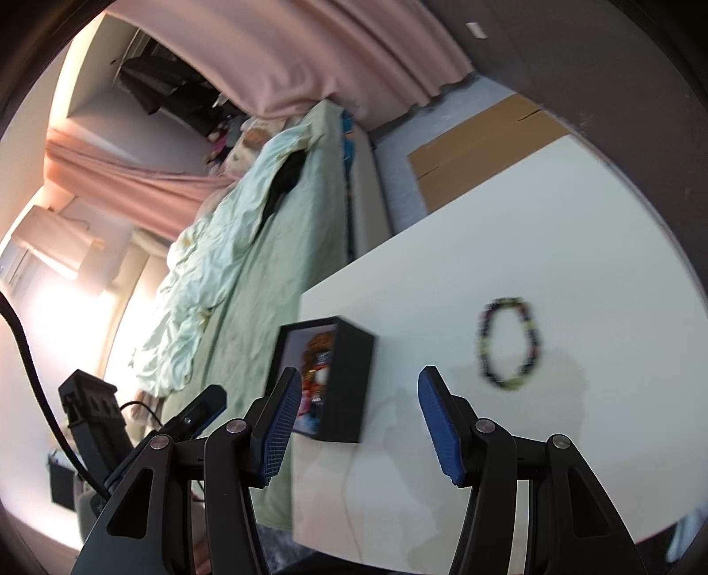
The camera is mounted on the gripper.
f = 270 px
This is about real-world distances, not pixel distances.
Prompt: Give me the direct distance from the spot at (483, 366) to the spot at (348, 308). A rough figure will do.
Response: 19 cm

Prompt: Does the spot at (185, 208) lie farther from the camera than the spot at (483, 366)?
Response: Yes

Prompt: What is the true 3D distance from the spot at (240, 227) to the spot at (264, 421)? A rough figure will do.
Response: 78 cm

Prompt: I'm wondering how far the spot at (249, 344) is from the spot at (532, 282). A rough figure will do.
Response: 48 cm

